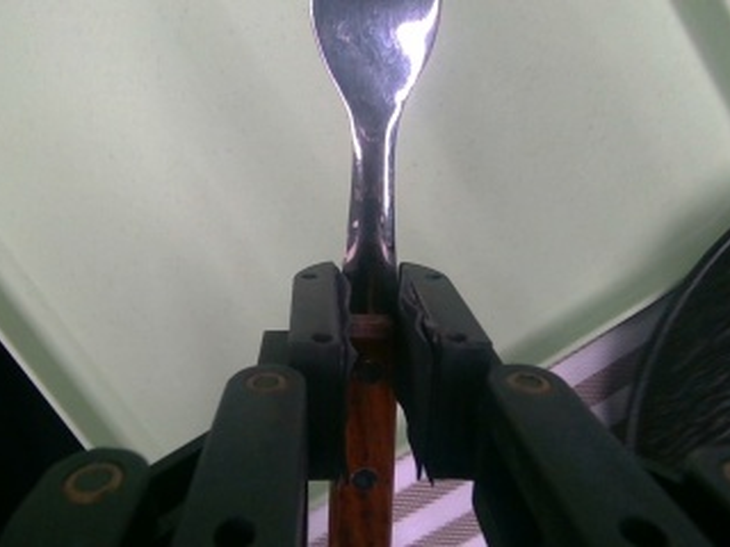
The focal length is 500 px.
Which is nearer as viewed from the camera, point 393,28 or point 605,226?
point 393,28

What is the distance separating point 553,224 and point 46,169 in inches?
7.33

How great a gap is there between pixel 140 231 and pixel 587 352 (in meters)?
0.175

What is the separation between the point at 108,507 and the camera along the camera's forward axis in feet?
0.157

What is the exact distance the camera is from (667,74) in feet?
0.586

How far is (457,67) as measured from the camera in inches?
6.91

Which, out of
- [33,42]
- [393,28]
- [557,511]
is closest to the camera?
[557,511]

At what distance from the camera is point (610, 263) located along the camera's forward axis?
18.9cm

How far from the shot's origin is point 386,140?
0.088 meters

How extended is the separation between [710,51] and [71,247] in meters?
0.235

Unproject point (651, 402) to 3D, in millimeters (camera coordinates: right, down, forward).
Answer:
(99, 45, 180)

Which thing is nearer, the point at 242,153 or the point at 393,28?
the point at 393,28

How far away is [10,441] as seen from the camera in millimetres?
187

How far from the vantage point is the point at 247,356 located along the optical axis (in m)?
0.188

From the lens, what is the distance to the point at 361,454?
0.093m

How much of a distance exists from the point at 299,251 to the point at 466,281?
0.063 metres

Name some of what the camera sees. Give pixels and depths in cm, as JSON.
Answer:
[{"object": "fork", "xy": [372, 137], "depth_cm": 8.8}]

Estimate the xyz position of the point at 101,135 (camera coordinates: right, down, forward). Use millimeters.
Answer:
(-95, -50, 171)
